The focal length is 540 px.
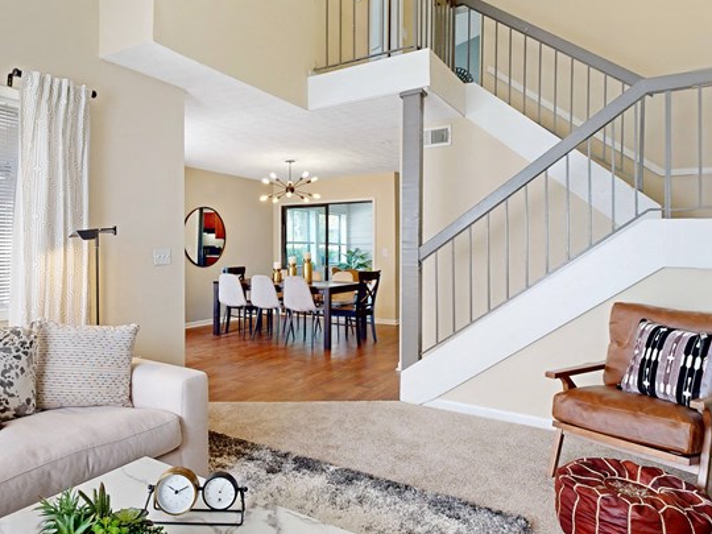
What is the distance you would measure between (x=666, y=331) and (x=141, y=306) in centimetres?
316

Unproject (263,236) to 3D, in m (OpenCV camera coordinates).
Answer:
(-1.66, -0.54, 9.13)

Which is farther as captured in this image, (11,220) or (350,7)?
(350,7)

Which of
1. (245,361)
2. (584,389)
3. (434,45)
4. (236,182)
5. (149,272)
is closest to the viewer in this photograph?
(584,389)

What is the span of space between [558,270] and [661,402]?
102 centimetres

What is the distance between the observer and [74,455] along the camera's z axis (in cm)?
201

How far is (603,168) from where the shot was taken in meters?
4.45

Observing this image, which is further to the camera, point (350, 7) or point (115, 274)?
point (350, 7)

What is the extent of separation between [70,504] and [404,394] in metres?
3.10

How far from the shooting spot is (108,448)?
84.2 inches

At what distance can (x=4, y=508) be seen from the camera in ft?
5.83

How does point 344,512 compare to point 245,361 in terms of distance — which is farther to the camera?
point 245,361

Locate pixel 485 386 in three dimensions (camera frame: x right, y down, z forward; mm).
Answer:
(851, 806, 3879)

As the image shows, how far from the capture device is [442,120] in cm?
481

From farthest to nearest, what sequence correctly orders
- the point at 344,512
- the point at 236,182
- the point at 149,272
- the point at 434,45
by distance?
the point at 236,182 → the point at 434,45 → the point at 149,272 → the point at 344,512

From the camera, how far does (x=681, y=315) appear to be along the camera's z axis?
317cm

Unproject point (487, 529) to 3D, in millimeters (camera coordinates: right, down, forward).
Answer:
(517, 1075, 2383)

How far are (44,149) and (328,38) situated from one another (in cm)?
286

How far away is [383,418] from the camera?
3.77 m

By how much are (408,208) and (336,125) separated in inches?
53.9

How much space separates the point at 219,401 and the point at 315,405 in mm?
736

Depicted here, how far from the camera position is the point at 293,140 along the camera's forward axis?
550 centimetres

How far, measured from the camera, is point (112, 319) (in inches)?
134
